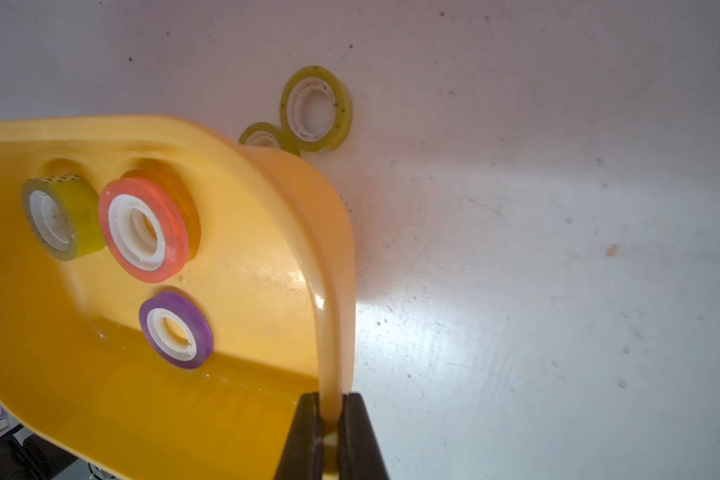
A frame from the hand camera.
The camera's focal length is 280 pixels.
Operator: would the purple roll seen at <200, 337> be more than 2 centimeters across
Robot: Yep.
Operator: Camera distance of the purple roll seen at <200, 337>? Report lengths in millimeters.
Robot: 185 millimeters, roughly.
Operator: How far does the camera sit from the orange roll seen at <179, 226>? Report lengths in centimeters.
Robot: Its depth is about 15.3 centimeters.
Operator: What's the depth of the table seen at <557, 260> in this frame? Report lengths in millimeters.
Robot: It's about 168 millimeters away.
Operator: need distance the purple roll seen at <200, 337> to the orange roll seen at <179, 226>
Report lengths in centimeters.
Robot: Estimated: 7.3 centimeters.
